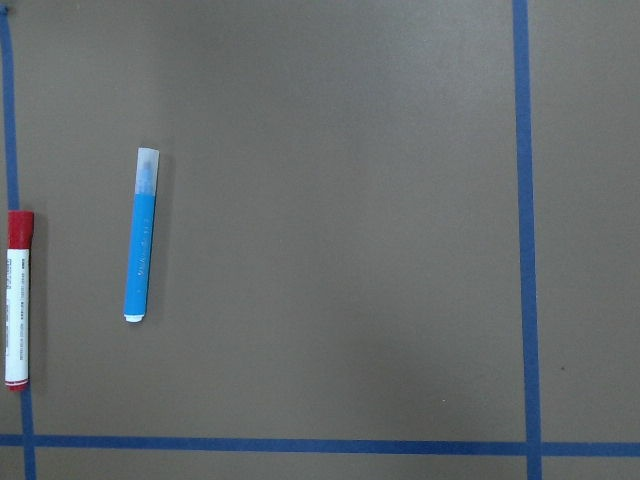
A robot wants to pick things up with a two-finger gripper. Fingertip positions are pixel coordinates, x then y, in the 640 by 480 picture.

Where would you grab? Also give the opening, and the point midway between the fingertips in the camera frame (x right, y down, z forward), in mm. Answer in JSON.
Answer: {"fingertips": [[123, 232], [167, 236]], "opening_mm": 36, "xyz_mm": [-137, -3, 361]}

